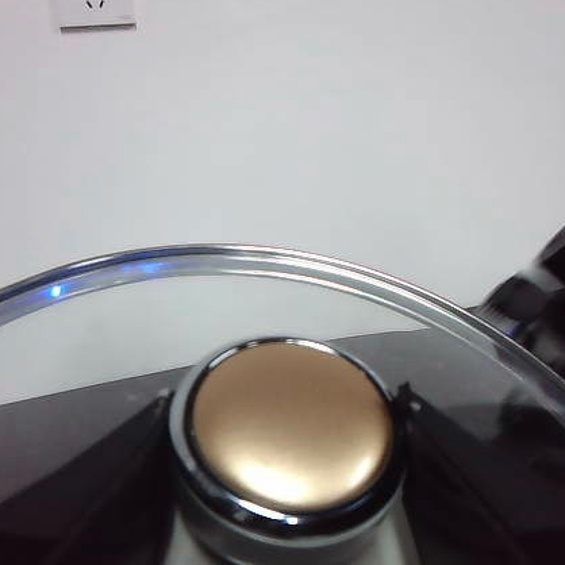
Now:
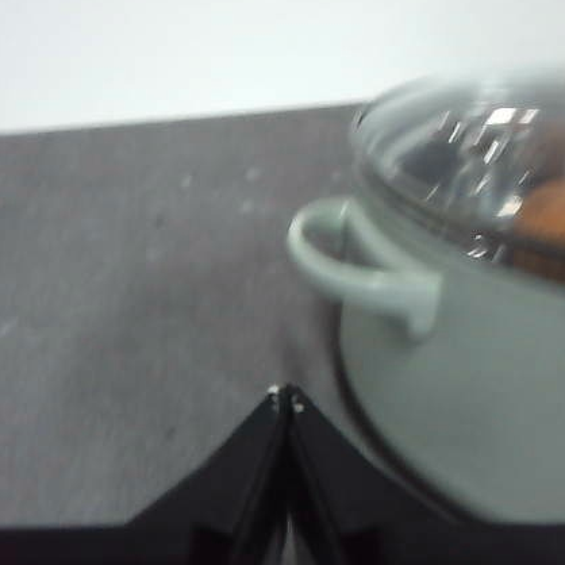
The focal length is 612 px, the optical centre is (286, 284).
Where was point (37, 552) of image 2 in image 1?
on the gripper
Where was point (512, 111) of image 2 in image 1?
hidden
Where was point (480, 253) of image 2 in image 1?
out of view
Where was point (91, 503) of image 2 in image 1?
out of view
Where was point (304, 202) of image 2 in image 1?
hidden
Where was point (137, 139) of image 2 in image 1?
[90, 415]
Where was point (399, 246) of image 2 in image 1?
out of view
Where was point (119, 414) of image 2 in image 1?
out of view
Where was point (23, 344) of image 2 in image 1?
out of view
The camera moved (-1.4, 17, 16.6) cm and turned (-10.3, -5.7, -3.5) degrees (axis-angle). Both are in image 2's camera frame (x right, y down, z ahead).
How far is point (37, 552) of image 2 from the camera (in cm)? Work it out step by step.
Match in image 1: it moves with the camera, so can't triangulate
Depth by eye ≈ 5.5 cm
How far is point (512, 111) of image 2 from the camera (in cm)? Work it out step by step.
Match in image 1: hidden, so can't triangulate
Depth by eye ≈ 33.3 cm
